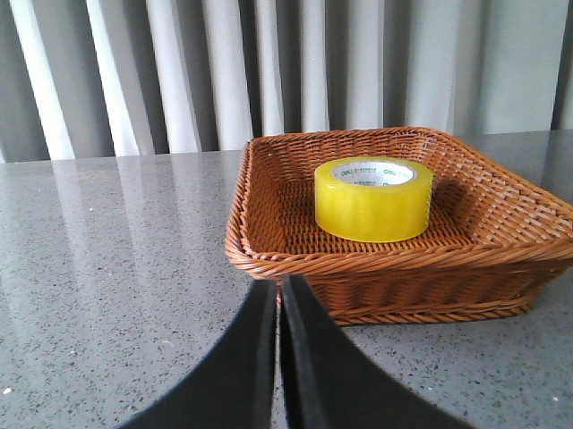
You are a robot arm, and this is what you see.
From the viewpoint of this photo, pixel (71, 332) is 32.4 cm away.
The 3D distance between pixel (200, 309) and pixel (442, 279) comes to 17.9 cm.
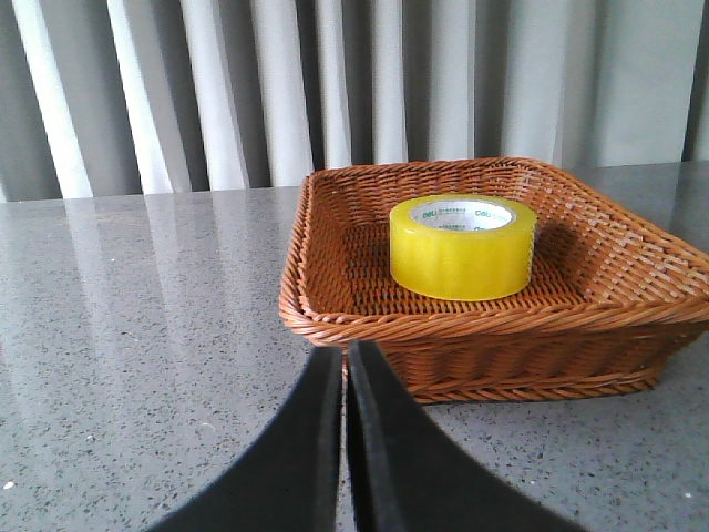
From the viewpoint of this photo, pixel (665, 30) is 70.8 cm away.
The 3D distance between pixel (665, 30) and pixel (678, 57) comes to 3.9 cm.
